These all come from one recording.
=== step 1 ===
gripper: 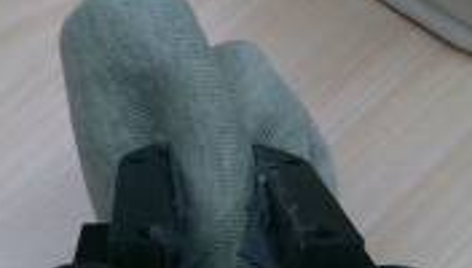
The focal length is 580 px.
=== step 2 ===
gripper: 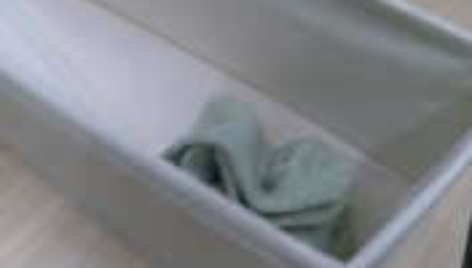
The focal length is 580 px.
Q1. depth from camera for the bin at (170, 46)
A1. 32.7 centimeters

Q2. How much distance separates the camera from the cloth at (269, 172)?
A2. 23.8 centimeters

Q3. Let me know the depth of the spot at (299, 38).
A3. 25.6 centimeters

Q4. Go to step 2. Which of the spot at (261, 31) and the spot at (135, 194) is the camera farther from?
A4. the spot at (261, 31)

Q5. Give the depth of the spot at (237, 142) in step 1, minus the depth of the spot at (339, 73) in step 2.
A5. -14.6 centimeters

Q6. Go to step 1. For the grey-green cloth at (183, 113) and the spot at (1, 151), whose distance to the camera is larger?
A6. the spot at (1, 151)

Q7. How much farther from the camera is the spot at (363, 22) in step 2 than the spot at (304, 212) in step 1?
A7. 13.6 centimeters

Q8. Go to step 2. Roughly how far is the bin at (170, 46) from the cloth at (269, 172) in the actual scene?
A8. 12.1 centimeters

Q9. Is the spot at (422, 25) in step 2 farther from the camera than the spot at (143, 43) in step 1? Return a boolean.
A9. true

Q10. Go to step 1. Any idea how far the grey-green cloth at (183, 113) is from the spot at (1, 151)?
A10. 10.7 centimeters

